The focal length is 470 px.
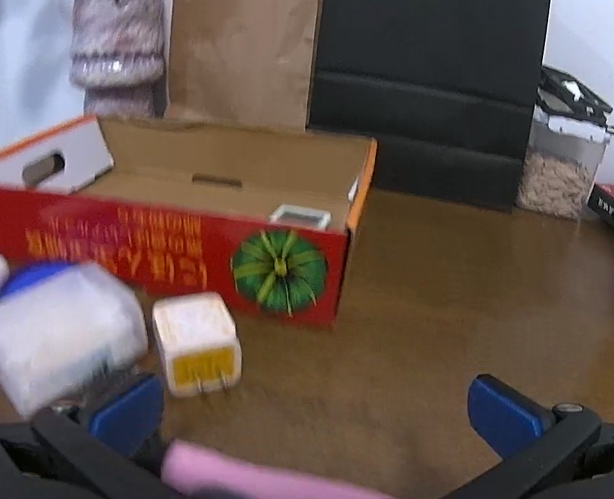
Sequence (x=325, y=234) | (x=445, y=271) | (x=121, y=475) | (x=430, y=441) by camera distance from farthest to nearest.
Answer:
(x=445, y=271) > (x=325, y=234) > (x=430, y=441) > (x=121, y=475)

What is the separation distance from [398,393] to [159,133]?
0.392 m

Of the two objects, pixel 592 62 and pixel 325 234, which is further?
pixel 592 62

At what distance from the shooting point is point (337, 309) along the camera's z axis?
0.289 meters

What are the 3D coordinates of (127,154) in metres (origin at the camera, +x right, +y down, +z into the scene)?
(-0.211, -0.113, 0.516)

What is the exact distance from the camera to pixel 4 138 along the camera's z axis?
0.746 meters

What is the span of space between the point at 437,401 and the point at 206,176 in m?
0.364

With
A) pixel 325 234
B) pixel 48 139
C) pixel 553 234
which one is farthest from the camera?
pixel 553 234

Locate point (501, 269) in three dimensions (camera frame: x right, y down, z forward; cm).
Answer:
(17.3, 1.7, 39.1)

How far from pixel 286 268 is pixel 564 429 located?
0.213 metres

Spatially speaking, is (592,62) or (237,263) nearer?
(237,263)

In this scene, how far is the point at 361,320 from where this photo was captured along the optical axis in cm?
30.8

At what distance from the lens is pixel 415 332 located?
30.1 centimetres

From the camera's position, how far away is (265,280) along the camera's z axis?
0.285m

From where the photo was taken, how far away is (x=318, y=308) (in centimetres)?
28.8

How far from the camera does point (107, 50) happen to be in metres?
0.515

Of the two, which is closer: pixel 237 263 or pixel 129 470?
pixel 129 470

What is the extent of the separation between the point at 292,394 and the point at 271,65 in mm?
430

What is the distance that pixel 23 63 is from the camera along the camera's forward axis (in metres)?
0.672

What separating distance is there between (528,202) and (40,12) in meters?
0.811

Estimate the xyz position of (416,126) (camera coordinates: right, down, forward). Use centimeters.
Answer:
(12.3, -14.0, 50.6)

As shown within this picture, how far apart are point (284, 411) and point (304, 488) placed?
0.216 feet

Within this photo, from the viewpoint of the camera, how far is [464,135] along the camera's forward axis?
0.499 meters
